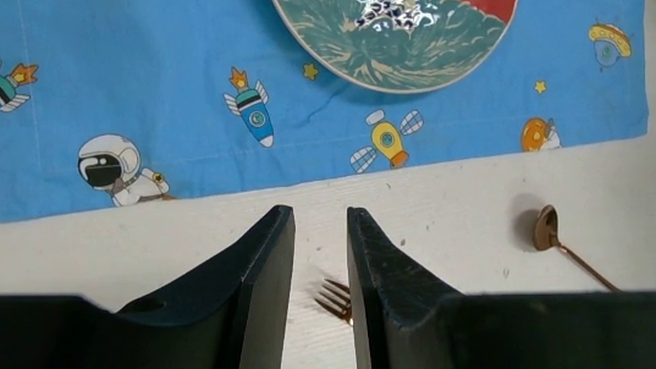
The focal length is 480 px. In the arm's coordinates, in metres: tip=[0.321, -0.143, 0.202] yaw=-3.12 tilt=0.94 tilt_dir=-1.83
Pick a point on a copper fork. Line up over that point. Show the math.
Copper fork: at (335, 297)
Spot straight below the gripper: (229, 189)
Offset right in the image ≈ 0.077 m
Offset up in the image ≈ -0.084 m
Image right, in the arm's axes = (cos(yaw), sin(yaw)) = (cos(-3.12), sin(-3.12)) = (-1.000, -0.022)
Image up, in the arm's axes = (-sin(yaw), cos(yaw)) = (0.022, -1.000)
Move = offset right * image right + offset up * image up = 0.077 * (-1.000, -0.022) + (-0.084) * (0.022, -1.000) = (-0.079, 0.082) m
Target = tip + move = (0.321, -0.143) + (-0.079, 0.082) = (0.242, -0.061) m
Length of the move = sqrt((-0.079)^2 + 0.082^2) = 0.114 m
Lined up to begin with (within 0.02 m)? 0.114 >= 0.02, so no
